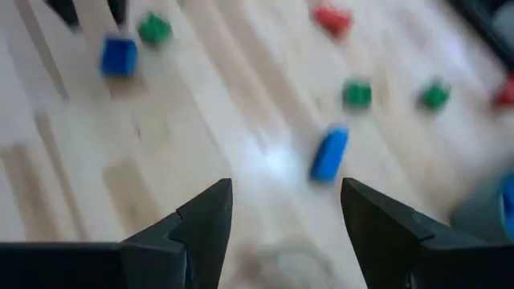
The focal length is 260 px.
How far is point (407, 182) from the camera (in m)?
0.335
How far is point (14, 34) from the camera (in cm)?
33.4
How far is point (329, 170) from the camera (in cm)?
29.4
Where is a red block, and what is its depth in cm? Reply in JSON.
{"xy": [334, 19], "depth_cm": 37.3}
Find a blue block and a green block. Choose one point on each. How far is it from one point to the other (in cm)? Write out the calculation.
Blue block: pixel (120, 48), depth ≈ 32.1 cm
Green block: pixel (154, 29), depth ≈ 33.5 cm
Offset in the image plane ≈ 4.7 cm
Depth offset = 33.5 - 32.1 = 1.4 cm
Straight-line distance = √(offset in the image plane² + depth offset²) = √(4.7² + 1.4²) = 4.9 cm
